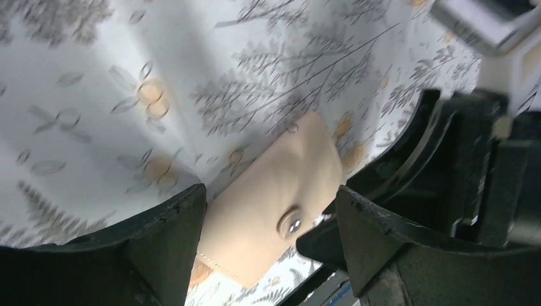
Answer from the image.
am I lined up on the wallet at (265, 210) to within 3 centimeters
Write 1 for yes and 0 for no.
0
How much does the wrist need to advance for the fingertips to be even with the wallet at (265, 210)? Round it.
That'd be 0.01 meters.
